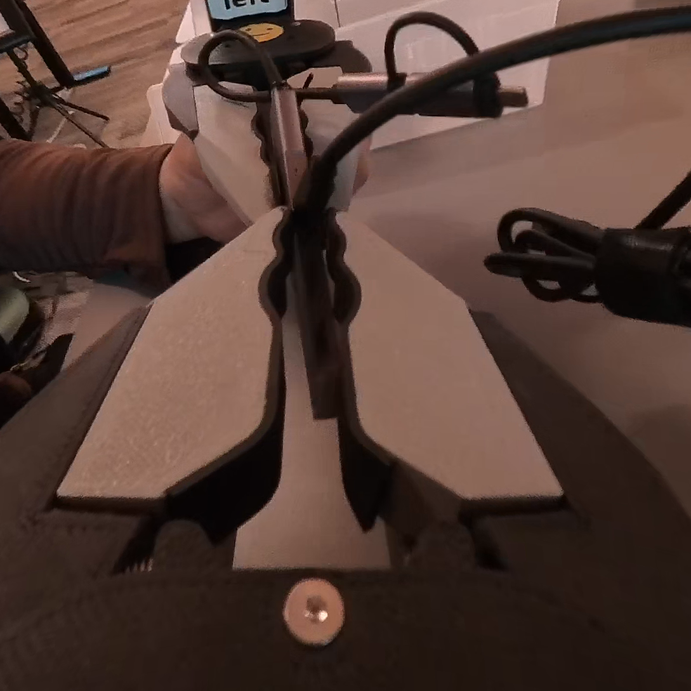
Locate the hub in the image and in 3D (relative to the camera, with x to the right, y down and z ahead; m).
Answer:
(288, 126), at (-0.019, -0.071, 0.154)

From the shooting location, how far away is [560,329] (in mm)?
262

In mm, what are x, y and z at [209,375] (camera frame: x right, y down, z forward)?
(-22, 4, 82)

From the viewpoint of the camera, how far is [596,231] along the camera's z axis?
0.128 m

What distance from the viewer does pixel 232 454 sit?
0.233 feet

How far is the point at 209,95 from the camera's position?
7.69 inches

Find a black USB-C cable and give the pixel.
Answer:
[560,33]

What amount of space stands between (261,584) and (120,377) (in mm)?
41

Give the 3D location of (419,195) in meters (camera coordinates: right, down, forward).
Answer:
(0.050, -0.105, 0.342)

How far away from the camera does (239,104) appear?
0.623ft

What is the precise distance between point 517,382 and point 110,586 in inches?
2.43

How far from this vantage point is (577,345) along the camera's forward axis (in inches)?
10.08

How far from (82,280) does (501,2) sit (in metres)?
1.654

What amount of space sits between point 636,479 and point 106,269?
373mm

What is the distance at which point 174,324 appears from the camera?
0.295 feet

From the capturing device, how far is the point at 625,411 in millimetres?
234
